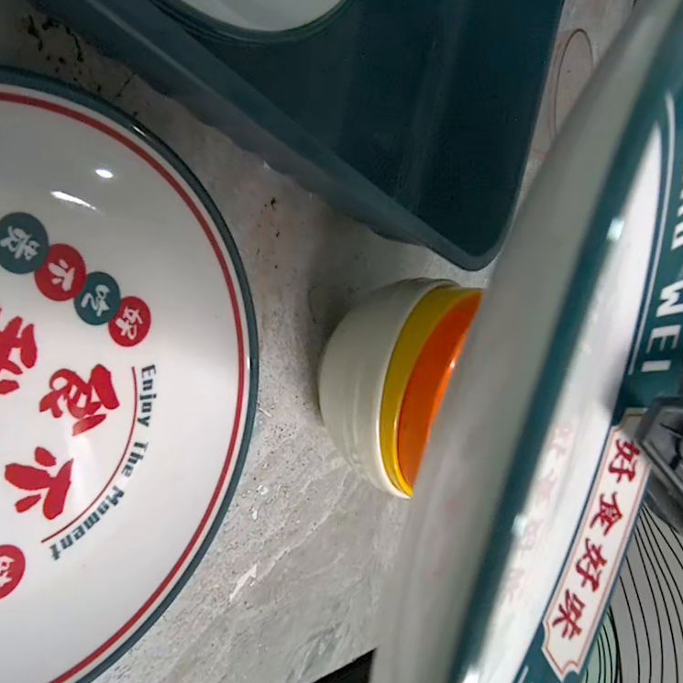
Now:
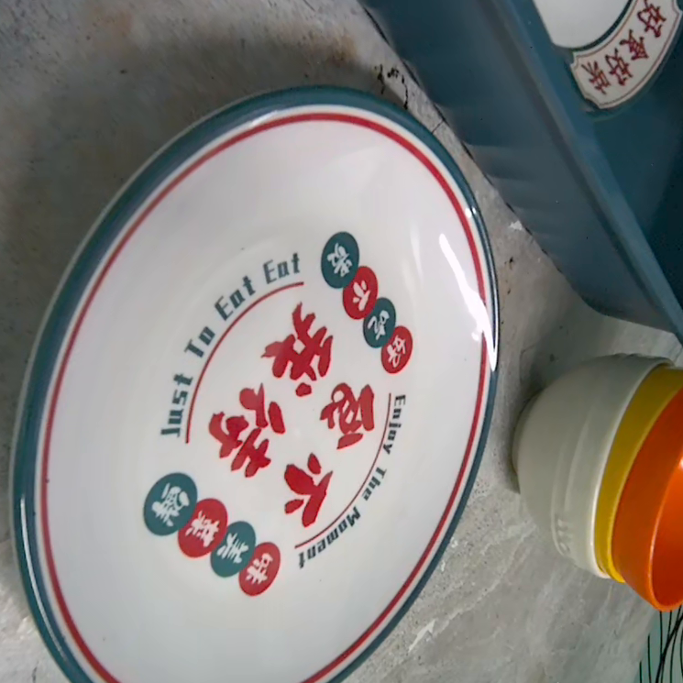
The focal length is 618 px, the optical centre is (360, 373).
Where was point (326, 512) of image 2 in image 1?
[76, 500]
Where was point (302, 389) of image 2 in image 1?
[5, 385]
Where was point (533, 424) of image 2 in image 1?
[328, 361]
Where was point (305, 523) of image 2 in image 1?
[50, 515]
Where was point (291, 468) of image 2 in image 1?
[14, 467]
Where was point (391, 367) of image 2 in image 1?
[126, 340]
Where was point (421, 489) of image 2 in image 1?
[193, 453]
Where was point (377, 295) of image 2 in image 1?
[86, 271]
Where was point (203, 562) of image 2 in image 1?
out of view
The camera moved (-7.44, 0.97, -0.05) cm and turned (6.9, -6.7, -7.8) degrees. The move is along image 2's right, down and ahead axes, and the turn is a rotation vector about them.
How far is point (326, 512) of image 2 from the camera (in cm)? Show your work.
In image 1: (76, 500)
Lens distortion: small, but non-square pixels can throw off triangulation
Depth ~ 24.3 cm
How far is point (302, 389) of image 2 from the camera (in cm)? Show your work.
In image 1: (5, 385)
Lens distortion: small
Corrected for the turn = (5, 385) rotated by (-6.9, 6.7, 7.8) degrees = (91, 416)
Parallax in x = 91 - 302 = -211 px
Pixels from centre = 91 - 360 = -269 px
Depth = (focal length * move right - pixels from centre * move ahead) / parallax = (618 * (-7.44) - (-269) * (-0.05)) / (-211) = (-4597.92 - 13.45) / (-211) = -4611.37 / (-211) = 21.9 cm
